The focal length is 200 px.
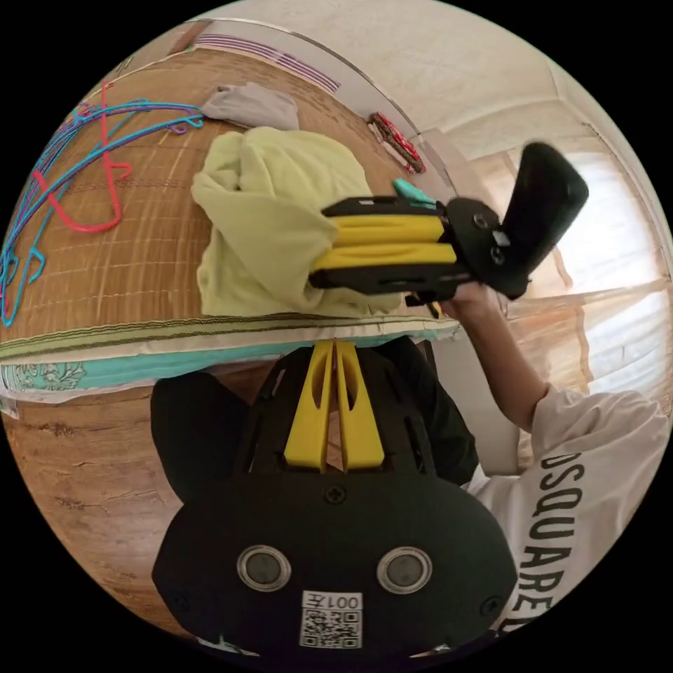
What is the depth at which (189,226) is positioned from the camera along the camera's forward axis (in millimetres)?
154

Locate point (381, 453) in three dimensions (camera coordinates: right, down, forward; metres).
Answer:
(0.015, 0.040, 0.063)

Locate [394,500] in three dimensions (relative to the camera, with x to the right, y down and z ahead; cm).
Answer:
(1.5, 4.5, 4.4)

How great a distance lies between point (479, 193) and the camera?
44.64 inches

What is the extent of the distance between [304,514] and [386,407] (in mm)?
52

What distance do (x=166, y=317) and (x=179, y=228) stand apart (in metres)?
0.10

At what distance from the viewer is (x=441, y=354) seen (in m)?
1.81

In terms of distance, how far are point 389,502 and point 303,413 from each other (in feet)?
0.15

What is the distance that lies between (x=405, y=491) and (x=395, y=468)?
12mm

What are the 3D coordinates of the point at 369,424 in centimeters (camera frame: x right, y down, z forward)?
(1.1, 3.2, 7.3)

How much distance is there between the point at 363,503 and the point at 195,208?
0.29 metres

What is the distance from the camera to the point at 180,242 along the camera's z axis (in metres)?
0.15

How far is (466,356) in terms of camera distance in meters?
1.65

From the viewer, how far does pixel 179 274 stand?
0.479 feet

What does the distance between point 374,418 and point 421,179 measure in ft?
7.05

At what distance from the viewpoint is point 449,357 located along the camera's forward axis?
5.776ft

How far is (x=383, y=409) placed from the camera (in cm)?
7.9

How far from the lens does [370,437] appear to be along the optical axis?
6.8 cm
